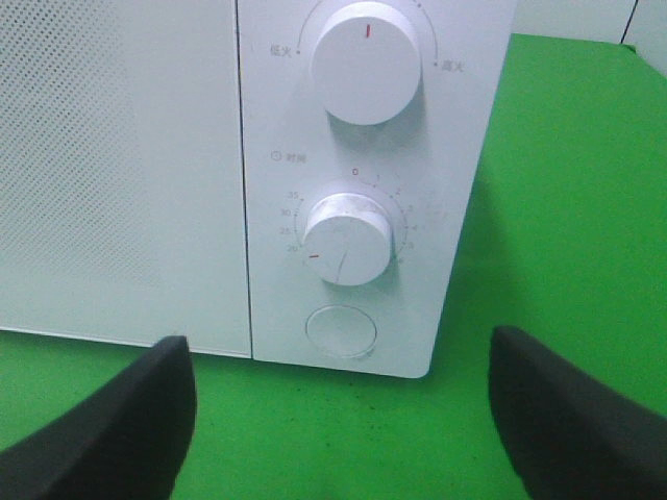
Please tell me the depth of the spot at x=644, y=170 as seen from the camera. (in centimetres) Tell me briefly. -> The distance from the camera to the spot at x=644, y=170 is 51.3 cm.
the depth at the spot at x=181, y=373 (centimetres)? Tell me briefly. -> The depth of the spot at x=181, y=373 is 12.4 cm.
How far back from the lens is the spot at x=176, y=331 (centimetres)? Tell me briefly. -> The spot at x=176, y=331 is at a depth of 26.8 cm.
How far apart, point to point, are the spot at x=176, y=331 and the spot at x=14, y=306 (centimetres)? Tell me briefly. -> Measured in 3D, the distance from the spot at x=176, y=331 to the spot at x=14, y=306 is 8.3 cm.
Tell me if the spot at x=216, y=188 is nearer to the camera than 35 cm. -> yes
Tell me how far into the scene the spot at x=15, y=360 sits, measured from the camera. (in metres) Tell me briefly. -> The spot at x=15, y=360 has a depth from the camera of 0.275 m.
